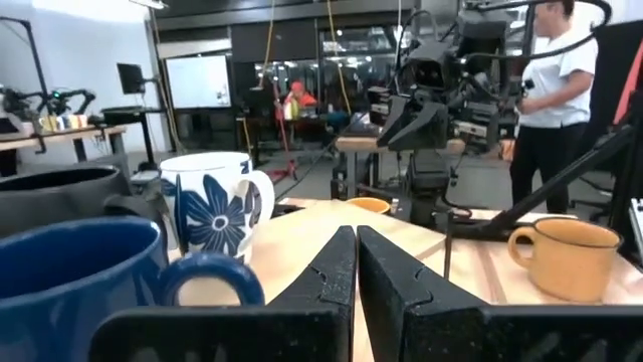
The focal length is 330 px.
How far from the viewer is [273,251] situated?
1.208ft

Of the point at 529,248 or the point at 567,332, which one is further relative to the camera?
the point at 529,248

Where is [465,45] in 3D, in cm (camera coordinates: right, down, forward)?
(18.9, -18.6, 43.3)

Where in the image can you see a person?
[553, 92]

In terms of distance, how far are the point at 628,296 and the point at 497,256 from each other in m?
0.19

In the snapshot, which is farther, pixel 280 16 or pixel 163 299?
pixel 280 16

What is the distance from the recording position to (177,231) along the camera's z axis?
26.3 centimetres

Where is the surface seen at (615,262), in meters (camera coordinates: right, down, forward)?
(0.543, 0.147, 0.600)

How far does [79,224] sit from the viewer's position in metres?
0.19

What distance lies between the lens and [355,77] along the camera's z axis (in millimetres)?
4816

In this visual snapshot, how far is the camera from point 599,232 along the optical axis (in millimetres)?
507

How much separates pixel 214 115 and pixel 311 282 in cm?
526.7

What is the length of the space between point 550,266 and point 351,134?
1.77 m

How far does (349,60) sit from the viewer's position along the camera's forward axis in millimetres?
4782

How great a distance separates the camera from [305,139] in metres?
4.57

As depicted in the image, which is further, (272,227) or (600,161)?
(600,161)

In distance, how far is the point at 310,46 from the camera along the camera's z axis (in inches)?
185.00

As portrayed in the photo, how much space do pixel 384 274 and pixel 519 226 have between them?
75.3cm
